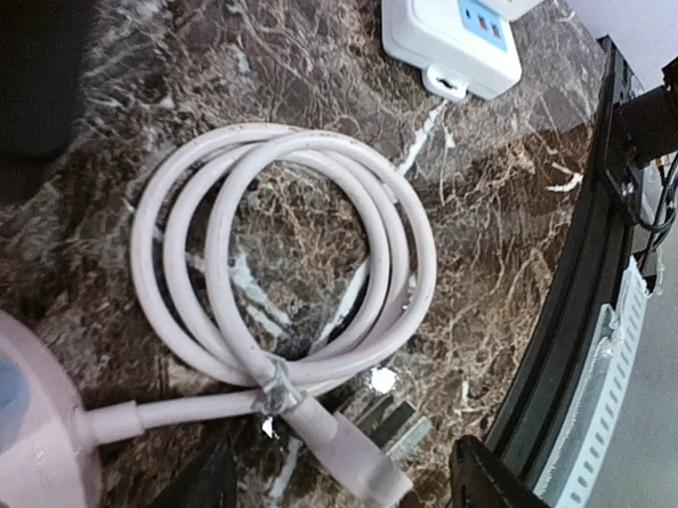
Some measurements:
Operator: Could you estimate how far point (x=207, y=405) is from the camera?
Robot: The camera is 107 mm from point (x=207, y=405).
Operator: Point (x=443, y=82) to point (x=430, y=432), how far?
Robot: It comes to 175 mm.
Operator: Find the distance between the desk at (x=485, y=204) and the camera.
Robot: Around 191 mm.
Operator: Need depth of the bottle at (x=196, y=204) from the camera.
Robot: I don't see a bottle.
